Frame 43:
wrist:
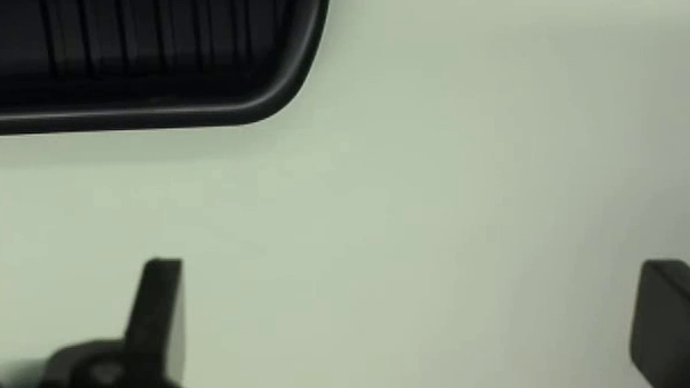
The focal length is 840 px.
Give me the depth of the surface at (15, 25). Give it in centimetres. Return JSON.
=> {"value_cm": 37.6}
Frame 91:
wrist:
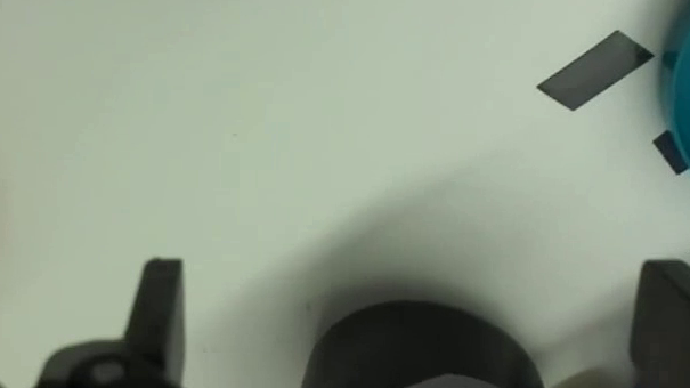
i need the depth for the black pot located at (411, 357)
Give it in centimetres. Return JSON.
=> {"value_cm": 34.0}
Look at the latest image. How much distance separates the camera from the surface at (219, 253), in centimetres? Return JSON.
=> {"value_cm": 39.2}
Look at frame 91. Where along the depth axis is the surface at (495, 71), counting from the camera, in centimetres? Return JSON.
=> {"value_cm": 34.7}
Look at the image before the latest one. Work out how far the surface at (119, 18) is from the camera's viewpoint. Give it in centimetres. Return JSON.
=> {"value_cm": 37.7}
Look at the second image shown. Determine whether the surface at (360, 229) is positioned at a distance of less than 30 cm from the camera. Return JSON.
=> {"value": false}
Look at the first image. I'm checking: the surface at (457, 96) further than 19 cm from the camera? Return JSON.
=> {"value": true}
